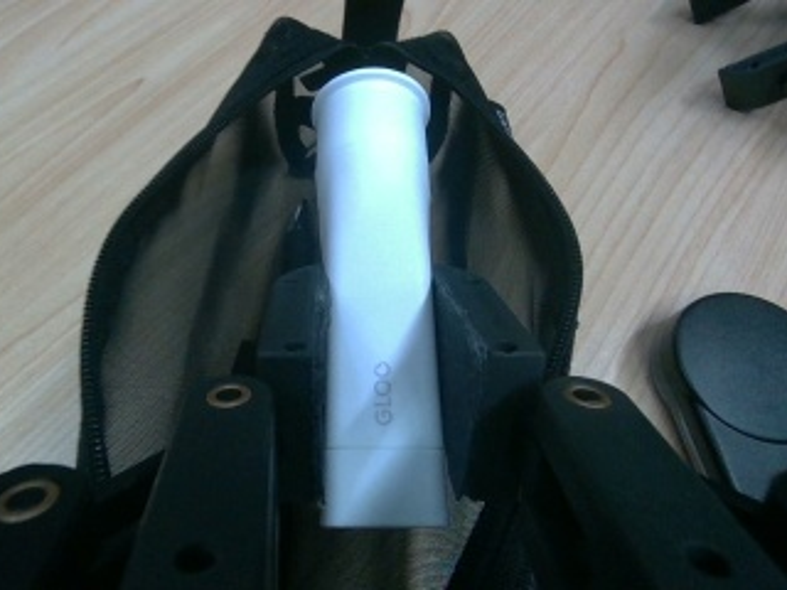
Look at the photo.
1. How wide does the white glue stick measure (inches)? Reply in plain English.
Just about 0.7 in.
